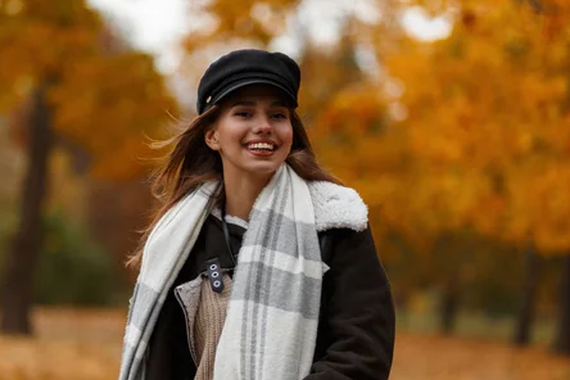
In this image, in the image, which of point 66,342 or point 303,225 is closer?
point 303,225

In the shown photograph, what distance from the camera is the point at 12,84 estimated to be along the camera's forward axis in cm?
964

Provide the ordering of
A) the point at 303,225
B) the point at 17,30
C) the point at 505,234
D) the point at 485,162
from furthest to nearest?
1. the point at 505,234
2. the point at 485,162
3. the point at 17,30
4. the point at 303,225

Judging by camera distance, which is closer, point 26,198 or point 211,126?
point 211,126

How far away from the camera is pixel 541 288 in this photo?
31.2 meters

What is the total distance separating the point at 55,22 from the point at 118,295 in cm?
2340

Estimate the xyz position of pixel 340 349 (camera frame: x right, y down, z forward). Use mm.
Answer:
(121, 348, 2185)

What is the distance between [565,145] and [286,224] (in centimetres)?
590

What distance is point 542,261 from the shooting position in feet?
85.7

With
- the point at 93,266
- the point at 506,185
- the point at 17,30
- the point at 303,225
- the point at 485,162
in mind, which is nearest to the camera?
the point at 303,225

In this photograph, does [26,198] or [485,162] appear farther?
[26,198]

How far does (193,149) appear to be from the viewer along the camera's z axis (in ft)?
8.60

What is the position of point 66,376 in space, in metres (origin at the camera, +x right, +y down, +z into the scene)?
(-2.42, 2.07, 11.01)

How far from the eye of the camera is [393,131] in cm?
1697

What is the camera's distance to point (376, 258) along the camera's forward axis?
2287mm

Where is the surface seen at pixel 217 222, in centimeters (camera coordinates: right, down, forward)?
(-17, 8, 247)

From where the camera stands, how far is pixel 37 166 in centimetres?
1491

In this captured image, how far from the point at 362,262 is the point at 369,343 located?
18 centimetres

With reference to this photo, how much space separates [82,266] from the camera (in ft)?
95.0

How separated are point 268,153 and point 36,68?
25.3ft

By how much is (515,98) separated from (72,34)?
4242 mm

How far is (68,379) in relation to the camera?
10843 mm

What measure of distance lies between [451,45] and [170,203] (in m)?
9.09
